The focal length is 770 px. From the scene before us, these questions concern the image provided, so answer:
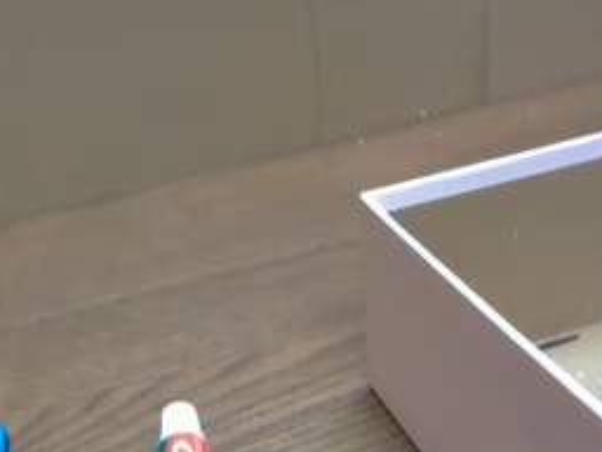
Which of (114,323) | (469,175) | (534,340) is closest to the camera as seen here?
(469,175)

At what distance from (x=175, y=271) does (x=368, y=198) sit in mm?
201

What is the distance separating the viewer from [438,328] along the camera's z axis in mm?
292

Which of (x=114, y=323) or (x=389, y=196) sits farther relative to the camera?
(x=114, y=323)

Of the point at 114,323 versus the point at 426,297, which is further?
the point at 114,323

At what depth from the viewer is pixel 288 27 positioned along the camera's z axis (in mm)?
598

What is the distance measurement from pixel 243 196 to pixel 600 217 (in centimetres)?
27.1

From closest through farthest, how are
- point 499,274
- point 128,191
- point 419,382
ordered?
point 419,382, point 499,274, point 128,191

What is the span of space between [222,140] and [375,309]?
0.998ft

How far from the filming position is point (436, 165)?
1.948 feet

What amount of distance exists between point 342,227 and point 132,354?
6.96 inches

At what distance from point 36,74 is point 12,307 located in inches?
7.11

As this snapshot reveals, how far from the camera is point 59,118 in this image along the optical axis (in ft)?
1.852

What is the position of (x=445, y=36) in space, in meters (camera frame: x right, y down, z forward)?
(0.110, -0.149, 0.649)

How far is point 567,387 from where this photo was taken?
0.223 metres

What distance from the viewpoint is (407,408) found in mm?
341

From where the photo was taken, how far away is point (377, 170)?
601mm

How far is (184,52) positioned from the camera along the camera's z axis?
0.577 meters

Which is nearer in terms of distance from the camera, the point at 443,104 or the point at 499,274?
the point at 499,274

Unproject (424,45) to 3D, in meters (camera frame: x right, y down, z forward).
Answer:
(0.093, -0.142, 0.645)

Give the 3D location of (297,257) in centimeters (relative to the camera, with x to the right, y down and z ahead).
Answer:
(-0.4, 2.0, 49.6)

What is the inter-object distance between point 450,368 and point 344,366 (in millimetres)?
108

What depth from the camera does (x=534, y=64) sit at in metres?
0.689
